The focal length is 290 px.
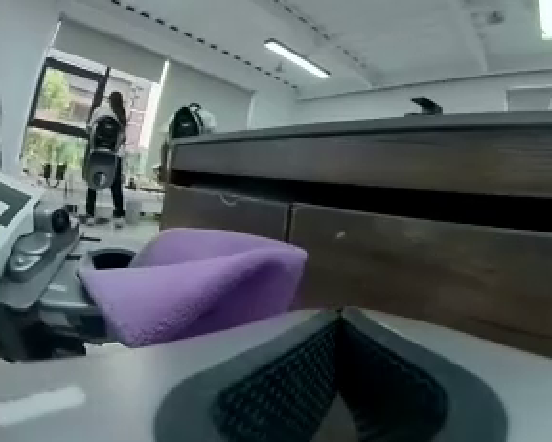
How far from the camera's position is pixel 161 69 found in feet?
14.09

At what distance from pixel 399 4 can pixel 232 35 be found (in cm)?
257.2

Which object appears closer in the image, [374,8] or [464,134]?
[464,134]

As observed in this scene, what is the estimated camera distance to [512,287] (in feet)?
0.55

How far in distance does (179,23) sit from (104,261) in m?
4.81

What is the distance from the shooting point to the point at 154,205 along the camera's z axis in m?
4.50

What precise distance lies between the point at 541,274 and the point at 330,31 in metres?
4.07

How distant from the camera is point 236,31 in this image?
12.365ft

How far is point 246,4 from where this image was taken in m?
2.77

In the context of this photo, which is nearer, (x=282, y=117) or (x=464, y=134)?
(x=464, y=134)

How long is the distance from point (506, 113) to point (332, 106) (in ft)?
17.83

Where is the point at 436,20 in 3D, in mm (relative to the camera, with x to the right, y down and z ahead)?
(1774, -2303, 2477)

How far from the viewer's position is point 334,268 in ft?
0.97

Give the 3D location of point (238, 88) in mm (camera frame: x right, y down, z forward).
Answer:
(-780, -2452, 5174)

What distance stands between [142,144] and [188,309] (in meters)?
4.93

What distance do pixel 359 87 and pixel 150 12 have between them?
3.61 m

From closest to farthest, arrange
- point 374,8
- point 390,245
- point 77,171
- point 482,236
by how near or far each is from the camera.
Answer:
point 482,236, point 390,245, point 374,8, point 77,171

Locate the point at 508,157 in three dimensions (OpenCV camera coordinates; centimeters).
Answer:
(16.9, -4.1, 16.5)

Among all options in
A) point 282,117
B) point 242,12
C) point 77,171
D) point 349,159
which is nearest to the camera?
point 349,159

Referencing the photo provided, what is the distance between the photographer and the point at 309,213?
0.32m

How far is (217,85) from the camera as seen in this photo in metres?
4.92

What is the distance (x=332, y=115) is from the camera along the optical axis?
5.11m

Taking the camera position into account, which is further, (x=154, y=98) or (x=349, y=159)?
(x=154, y=98)
